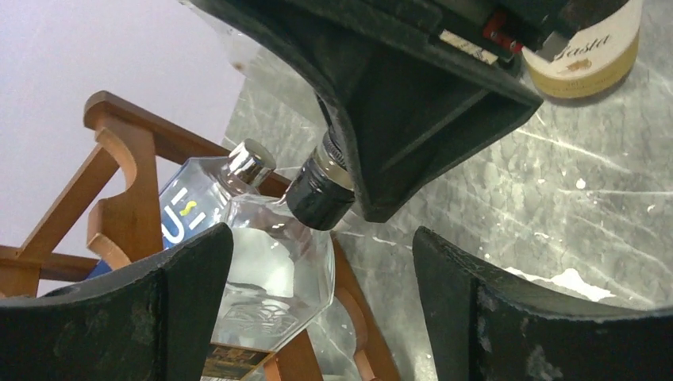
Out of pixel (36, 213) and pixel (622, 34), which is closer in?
pixel (622, 34)

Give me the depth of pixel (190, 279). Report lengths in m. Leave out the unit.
0.106

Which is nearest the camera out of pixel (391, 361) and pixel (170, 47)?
pixel (391, 361)

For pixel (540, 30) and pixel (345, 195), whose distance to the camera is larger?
pixel (345, 195)

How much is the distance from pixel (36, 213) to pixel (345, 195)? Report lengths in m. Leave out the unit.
0.532

